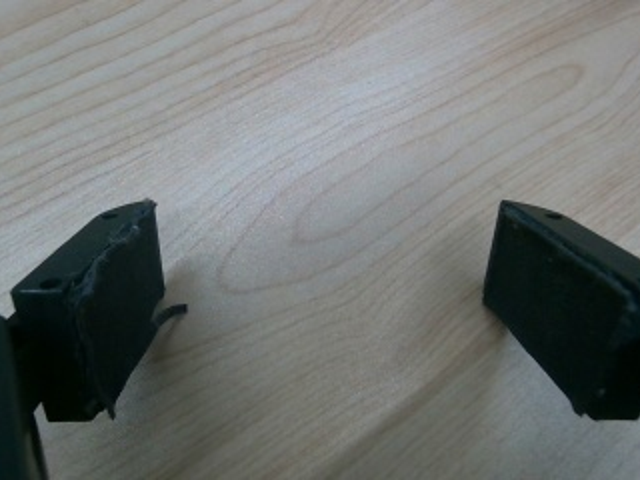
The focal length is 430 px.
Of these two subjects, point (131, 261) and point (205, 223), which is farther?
point (205, 223)

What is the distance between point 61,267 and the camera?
0.06m

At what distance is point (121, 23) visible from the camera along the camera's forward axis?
5.30 inches

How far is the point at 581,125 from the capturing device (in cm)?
12.8

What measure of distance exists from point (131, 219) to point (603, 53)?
0.488ft

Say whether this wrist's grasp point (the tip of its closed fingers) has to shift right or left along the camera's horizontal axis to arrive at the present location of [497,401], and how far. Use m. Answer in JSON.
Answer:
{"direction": "right", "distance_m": 0.034}

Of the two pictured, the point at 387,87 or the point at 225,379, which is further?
the point at 387,87

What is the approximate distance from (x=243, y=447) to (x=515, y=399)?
0.191 ft

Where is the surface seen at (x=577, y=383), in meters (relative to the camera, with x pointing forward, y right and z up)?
(0.067, 0.039, -0.022)

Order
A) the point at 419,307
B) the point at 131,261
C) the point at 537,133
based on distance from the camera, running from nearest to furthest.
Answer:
the point at 131,261 < the point at 419,307 < the point at 537,133

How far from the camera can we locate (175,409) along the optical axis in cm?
8.9

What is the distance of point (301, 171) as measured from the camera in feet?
0.38

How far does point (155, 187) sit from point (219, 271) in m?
0.03

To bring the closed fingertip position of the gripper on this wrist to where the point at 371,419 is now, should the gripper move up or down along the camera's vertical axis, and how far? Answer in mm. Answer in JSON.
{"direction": "down", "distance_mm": 31}

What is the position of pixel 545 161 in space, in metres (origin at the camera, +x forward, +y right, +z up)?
(0.121, 0.061, 0.022)

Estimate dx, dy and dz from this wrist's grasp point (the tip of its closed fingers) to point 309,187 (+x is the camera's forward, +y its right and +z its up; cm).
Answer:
(0.0, -0.6, 2.0)

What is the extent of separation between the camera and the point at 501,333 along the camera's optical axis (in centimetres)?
10.1

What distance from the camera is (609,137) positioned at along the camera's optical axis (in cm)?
12.6

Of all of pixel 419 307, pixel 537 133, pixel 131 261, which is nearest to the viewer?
pixel 131 261

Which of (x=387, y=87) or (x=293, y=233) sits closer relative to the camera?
(x=293, y=233)

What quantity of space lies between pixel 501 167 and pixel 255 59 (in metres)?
0.08

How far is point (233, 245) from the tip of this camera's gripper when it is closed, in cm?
2.6

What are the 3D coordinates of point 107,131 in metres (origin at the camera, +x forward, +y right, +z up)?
(0.117, -0.060, 0.030)

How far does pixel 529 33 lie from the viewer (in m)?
0.14

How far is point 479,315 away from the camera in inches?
4.01

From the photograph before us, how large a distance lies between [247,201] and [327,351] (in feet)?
0.14

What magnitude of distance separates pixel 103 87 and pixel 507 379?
13.2 centimetres
